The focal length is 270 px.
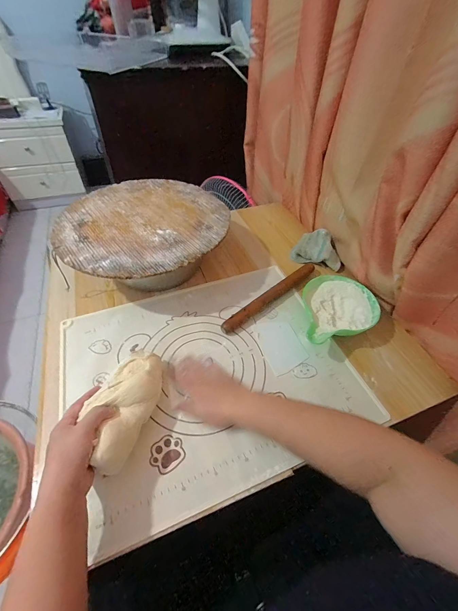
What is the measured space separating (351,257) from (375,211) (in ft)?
0.532

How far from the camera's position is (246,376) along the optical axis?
48.5cm

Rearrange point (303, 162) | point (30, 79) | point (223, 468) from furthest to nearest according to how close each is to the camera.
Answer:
point (30, 79)
point (303, 162)
point (223, 468)

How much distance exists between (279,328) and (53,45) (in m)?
2.090

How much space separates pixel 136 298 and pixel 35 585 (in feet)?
1.462

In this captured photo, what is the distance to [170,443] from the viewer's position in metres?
0.407

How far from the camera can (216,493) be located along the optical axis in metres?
0.370

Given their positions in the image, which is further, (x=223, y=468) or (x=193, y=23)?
(x=193, y=23)

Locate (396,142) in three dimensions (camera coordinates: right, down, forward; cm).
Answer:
(26.9, -26.1, 42.8)

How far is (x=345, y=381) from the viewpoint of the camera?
0.481 m

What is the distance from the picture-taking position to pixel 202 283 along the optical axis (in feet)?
2.096

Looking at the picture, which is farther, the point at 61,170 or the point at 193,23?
the point at 61,170

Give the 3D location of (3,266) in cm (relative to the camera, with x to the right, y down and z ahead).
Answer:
(-116.7, -20.0, 138.1)

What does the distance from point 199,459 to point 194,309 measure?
0.288m

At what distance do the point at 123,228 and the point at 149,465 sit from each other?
43.3 centimetres

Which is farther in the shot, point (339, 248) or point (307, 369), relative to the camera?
point (339, 248)

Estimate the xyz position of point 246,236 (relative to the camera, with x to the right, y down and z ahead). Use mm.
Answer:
(50, -197, 763)

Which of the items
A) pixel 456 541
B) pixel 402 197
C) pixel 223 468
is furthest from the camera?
pixel 402 197

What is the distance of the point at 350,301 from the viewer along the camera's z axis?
0.559 meters

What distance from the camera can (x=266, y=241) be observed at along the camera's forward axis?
29.37 inches

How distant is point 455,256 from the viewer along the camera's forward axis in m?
0.407

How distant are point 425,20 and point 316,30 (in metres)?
0.252

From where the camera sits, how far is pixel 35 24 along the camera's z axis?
1.432 metres
